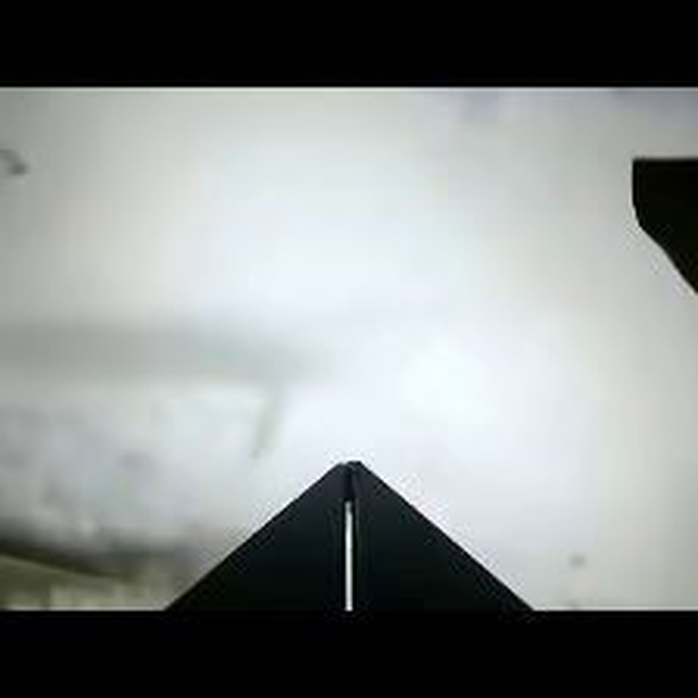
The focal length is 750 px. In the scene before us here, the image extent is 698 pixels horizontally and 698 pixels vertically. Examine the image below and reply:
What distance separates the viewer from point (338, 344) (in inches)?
17.58

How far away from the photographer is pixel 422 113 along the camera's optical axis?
44.8 cm

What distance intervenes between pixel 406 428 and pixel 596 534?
5.01 inches

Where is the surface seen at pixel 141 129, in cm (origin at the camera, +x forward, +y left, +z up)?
(43.9, 10.8, 13.6)

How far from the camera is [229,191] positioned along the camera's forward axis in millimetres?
440

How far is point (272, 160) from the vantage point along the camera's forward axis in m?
0.441

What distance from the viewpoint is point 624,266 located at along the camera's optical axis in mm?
444

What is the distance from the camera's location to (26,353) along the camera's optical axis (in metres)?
0.447

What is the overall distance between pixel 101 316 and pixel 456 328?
0.211 m

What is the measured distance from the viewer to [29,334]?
447 mm

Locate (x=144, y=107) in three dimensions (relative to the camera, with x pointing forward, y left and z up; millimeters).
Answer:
(440, 106, 149)

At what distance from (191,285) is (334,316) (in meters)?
0.087

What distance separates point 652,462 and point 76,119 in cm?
39.6

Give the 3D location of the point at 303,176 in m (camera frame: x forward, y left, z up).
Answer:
(0.443, 0.013, 0.110)

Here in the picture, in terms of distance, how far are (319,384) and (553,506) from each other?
0.156m

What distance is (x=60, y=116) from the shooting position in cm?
44.5

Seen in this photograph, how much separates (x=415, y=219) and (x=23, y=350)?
0.811 feet

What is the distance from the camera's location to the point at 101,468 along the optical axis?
0.452 metres
